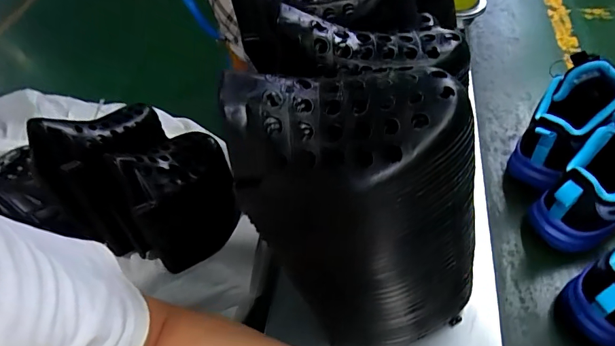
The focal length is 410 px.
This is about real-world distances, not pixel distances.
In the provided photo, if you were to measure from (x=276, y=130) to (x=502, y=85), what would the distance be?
54.6 cm

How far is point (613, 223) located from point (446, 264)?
24.9 cm

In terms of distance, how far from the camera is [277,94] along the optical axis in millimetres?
239

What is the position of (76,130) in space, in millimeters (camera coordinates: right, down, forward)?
(-225, -41, 445)

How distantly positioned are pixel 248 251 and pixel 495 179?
1.087 ft

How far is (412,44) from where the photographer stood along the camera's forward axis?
0.29 m

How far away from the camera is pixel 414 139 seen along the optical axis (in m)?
0.23

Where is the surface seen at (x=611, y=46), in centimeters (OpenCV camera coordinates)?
(54.6, -22.7, 68.3)

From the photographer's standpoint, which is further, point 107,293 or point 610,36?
point 610,36

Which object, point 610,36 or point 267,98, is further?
point 610,36

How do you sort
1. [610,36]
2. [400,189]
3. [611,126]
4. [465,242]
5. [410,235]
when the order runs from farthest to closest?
[610,36]
[611,126]
[465,242]
[410,235]
[400,189]

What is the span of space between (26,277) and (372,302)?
219 mm

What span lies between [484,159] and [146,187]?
0.42 metres

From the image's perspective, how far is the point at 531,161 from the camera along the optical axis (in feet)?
1.53

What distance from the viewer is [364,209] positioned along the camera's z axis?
242mm

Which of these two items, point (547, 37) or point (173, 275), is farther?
point (547, 37)

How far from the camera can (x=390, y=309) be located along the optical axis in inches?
12.85

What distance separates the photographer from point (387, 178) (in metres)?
0.23

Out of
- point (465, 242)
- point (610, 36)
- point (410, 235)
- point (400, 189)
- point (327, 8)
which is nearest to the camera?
point (400, 189)

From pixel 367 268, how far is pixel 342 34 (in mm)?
165

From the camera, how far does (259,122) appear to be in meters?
0.24

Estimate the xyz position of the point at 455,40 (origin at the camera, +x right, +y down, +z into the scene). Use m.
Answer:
(0.108, -0.096, 0.290)

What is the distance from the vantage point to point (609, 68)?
421 mm
